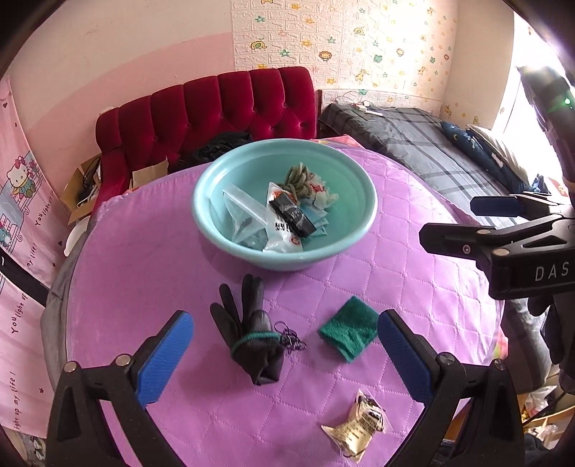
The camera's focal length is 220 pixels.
Prompt: How far apart, point to point, are pixel x=445, y=143 and pixel x=392, y=93?
A) 57.7 cm
B) 15.4 cm
C) 29.8 cm
Response: A

Prompt: How far is pixel x=445, y=143 from where the picture was taken?
A) 80.8 cm
B) 161.7 cm
C) 114.3 cm
D) 57.1 cm
Response: C

Prompt: Please tell me the depth of pixel x=395, y=221 as seen from the camera.
A) 69.9 cm
B) 20.4 cm
C) 37.7 cm
Response: C

Prompt: what depth is pixel x=109, y=252 at
A) 132.0 cm
B) 16.9 cm
C) 33.6 cm
D) 66.6 cm
Response: C

Prompt: Distance of pixel x=392, y=93 from camera < 56 cm?
A) Yes
B) No
Response: B

